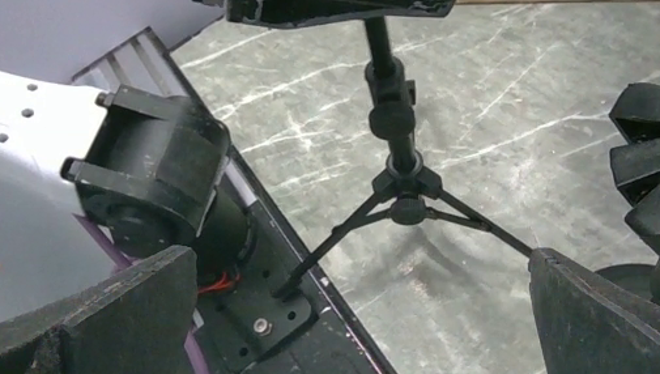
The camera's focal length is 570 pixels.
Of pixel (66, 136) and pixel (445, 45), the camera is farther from pixel (445, 45).
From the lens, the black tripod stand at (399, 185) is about 35cm away.
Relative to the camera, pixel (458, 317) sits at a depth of 37cm.
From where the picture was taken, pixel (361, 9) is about 21cm away.
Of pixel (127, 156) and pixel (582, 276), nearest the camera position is pixel (582, 276).
